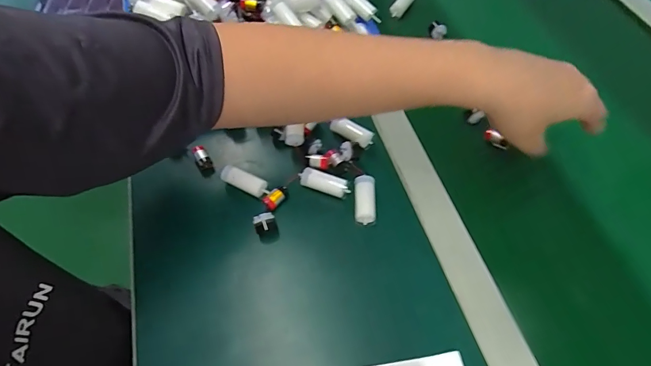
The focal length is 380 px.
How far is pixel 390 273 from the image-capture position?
15.12 inches

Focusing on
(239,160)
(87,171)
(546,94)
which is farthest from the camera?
(239,160)

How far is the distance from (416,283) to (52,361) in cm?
30.0

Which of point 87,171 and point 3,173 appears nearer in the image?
point 3,173

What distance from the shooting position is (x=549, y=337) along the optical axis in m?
0.541

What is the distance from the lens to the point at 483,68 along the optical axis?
11.54 inches

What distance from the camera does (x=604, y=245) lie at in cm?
51.6

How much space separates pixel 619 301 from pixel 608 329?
0.040 metres

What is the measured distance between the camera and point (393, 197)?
0.431 m

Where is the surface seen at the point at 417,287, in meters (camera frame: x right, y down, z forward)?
(0.090, 0.102, 0.376)

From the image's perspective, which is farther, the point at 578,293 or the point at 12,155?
the point at 578,293

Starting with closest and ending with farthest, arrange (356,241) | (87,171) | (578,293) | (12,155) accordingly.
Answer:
(12,155) < (87,171) < (356,241) < (578,293)

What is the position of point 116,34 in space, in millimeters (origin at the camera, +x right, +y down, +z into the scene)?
(-143, -102, 261)

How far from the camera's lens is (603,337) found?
50.8 cm

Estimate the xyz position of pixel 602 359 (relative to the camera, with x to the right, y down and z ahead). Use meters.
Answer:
(0.359, 0.230, 0.502)

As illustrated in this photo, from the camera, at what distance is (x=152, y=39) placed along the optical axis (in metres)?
0.272

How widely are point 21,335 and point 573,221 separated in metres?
0.607

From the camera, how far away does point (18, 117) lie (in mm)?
211

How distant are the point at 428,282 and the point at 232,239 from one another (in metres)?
0.210

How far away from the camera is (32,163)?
223 millimetres

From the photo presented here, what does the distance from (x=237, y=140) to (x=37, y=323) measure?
29.0cm

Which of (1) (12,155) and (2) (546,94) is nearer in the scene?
(1) (12,155)

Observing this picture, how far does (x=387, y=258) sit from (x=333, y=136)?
16.3 centimetres
